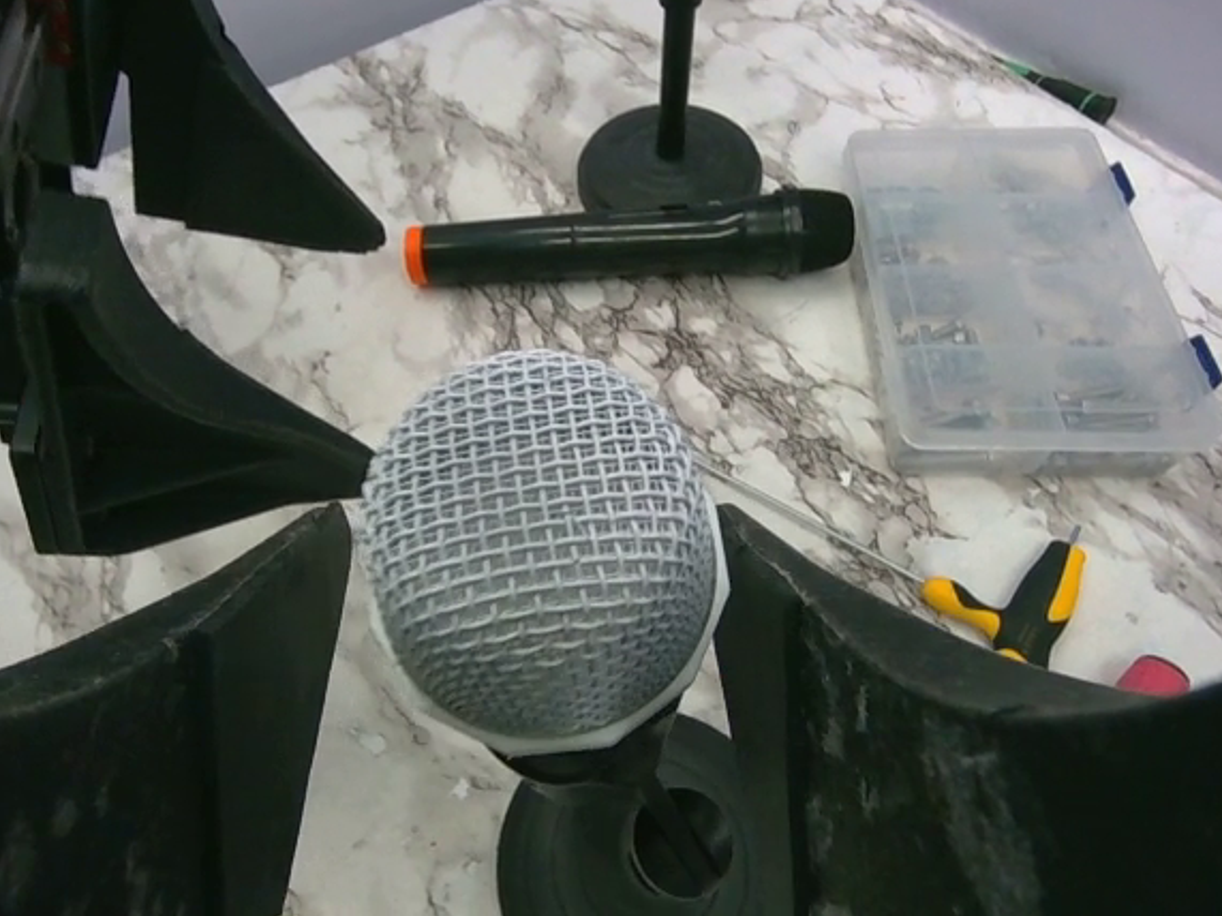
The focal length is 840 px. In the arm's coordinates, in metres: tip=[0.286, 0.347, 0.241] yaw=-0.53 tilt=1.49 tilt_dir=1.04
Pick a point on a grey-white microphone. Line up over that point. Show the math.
Grey-white microphone: at (540, 553)
Spot straight below the gripper: (521, 524)
Gap right in the picture: about 0.005 m
Gap up in the picture: about -0.021 m
Picture right, in the arm's axes = (cos(yaw), sin(yaw)) = (cos(-0.53), sin(-0.53)) = (0.863, -0.506)
Picture up, in the arm's axes = (-sin(yaw), cos(yaw)) = (0.506, 0.863)
Move = gap right * picture right + gap up * picture up = 0.005 * (0.863, -0.506) + (-0.021) * (0.506, 0.863) = (-0.006, -0.021) m
New position = tip + move = (0.286, 0.347) + (-0.006, -0.021) = (0.280, 0.326) m
Length of the move = sqrt((-0.006)^2 + (-0.021)^2) = 0.022 m
Lined up before moving (within 0.02 m)? 0.022 >= 0.02, so no
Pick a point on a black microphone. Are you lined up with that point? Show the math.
Black microphone: at (788, 232)
Spot straight below the gripper: (521, 524)
Gap right in the picture: about 0.121 m
Gap up in the picture: about 0.257 m
Picture right, in the arm's axes = (cos(yaw), sin(yaw)) = (cos(-0.53), sin(-0.53)) = (0.863, -0.506)
Picture up, in the arm's axes = (-sin(yaw), cos(yaw)) = (0.506, 0.863)
Move = gap right * picture right + gap up * picture up = 0.121 * (0.863, -0.506) + 0.257 * (0.506, 0.863) = (0.234, 0.161) m
New position = tip + move = (0.286, 0.347) + (0.234, 0.161) = (0.520, 0.508) m
Length of the move = sqrt(0.234^2 + 0.161^2) = 0.284 m
Lined up (within 0.02 m)? 0.284 >= 0.02, so no
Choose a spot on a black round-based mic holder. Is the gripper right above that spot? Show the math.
Black round-based mic holder: at (621, 172)
Spot straight below the gripper: (521, 524)
Gap right in the picture: about 0.039 m
Gap up in the picture: about 0.333 m
Picture right, in the arm's axes = (cos(yaw), sin(yaw)) = (cos(-0.53), sin(-0.53)) = (0.863, -0.506)
Picture up, in the arm's axes = (-sin(yaw), cos(yaw)) = (0.506, 0.863)
Move = gap right * picture right + gap up * picture up = 0.039 * (0.863, -0.506) + 0.333 * (0.506, 0.863) = (0.202, 0.268) m
New position = tip + move = (0.286, 0.347) + (0.202, 0.268) = (0.488, 0.615) m
Length of the move = sqrt(0.202^2 + 0.268^2) = 0.336 m
Lined up (within 0.02 m)? 0.336 >= 0.02, so no
